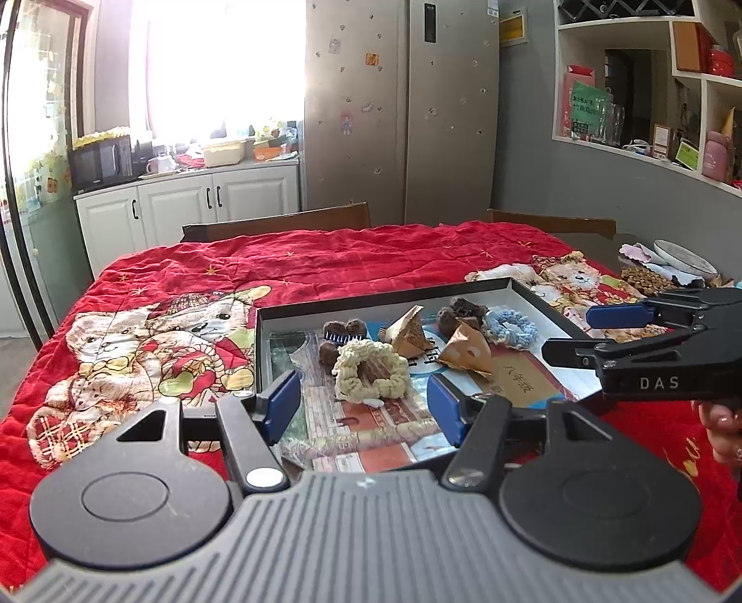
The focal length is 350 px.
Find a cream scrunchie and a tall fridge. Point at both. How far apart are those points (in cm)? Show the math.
Cream scrunchie: pixel (348, 386), depth: about 26.5 cm
Tall fridge: pixel (400, 124), depth: about 136.7 cm
Difference across the image: about 82.5 cm
Depth difference = 136.7 - 26.5 = 110.2 cm
Total distance = sqrt(difference across the image^2 + depth difference^2) = sqrt(82.5^2 + 110.2^2) = 137.7 cm
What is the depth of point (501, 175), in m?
1.584
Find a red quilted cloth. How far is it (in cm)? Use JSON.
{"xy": [302, 266], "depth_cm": 53.2}
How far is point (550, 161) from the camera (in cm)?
125.3
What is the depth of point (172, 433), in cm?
7.1
